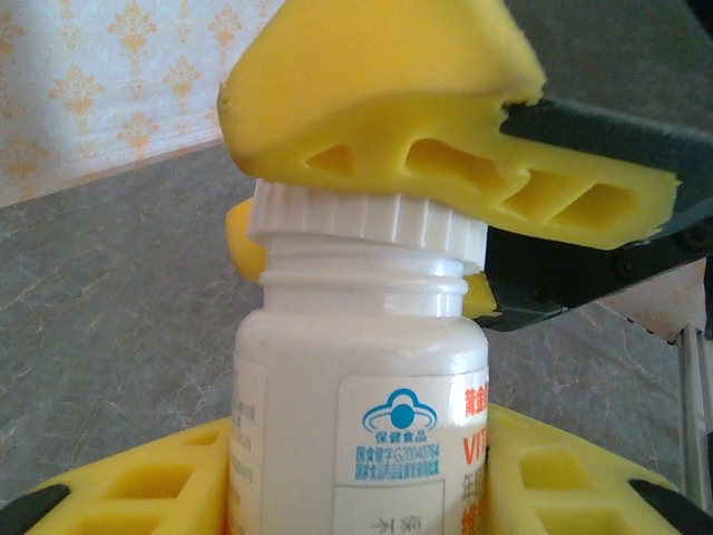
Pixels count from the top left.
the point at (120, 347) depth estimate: 369 millimeters
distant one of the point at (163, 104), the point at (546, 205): the point at (163, 104)
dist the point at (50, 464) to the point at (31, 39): 390 millimeters
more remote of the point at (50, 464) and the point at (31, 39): the point at (31, 39)
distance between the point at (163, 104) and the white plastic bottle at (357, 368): 626 millimeters
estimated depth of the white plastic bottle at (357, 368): 57 millimeters
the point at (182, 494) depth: 60 millimeters
